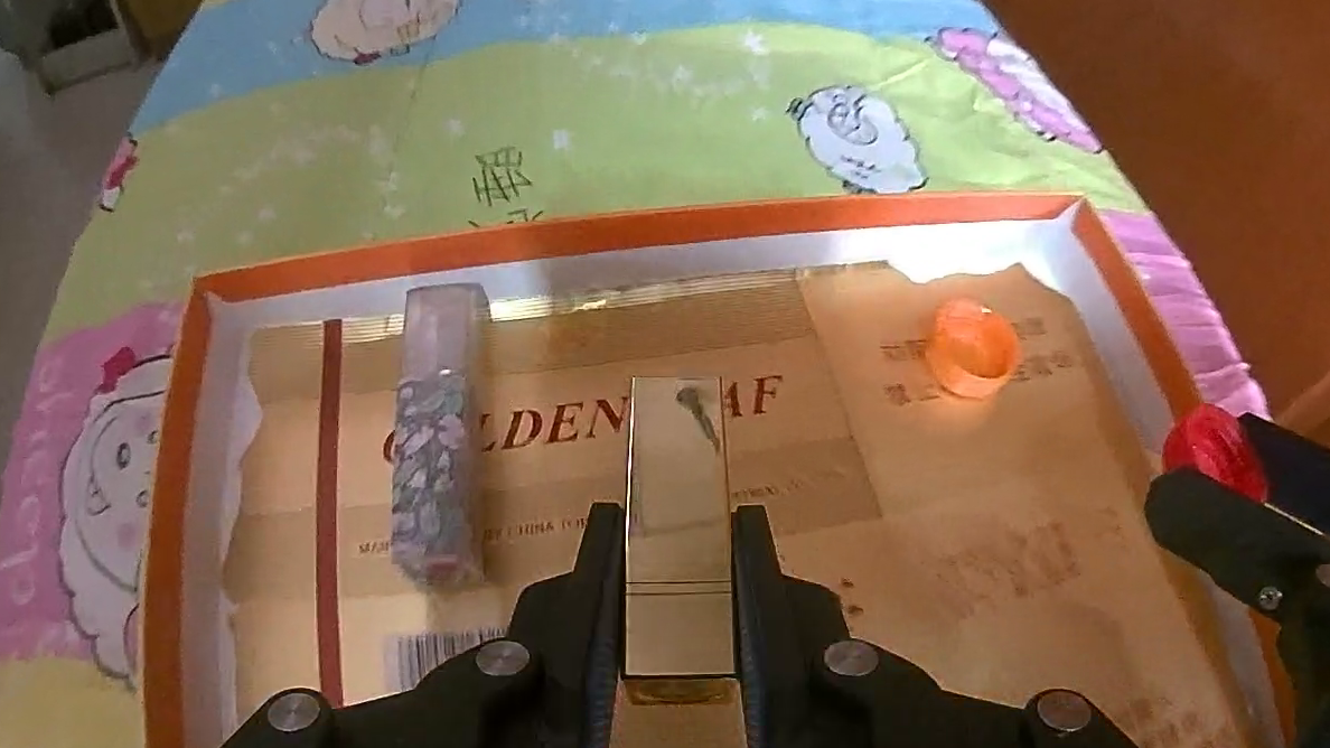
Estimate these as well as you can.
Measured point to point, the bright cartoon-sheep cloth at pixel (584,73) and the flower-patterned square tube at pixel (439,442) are 18.7 centimetres apart.
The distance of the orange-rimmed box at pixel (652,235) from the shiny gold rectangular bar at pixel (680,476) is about 9.8 centimetres.
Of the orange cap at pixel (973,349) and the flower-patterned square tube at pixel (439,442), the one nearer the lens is the flower-patterned square tube.
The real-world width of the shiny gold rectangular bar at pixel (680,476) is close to 1.7 centimetres.
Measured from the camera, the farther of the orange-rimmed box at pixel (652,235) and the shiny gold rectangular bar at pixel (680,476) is the orange-rimmed box.
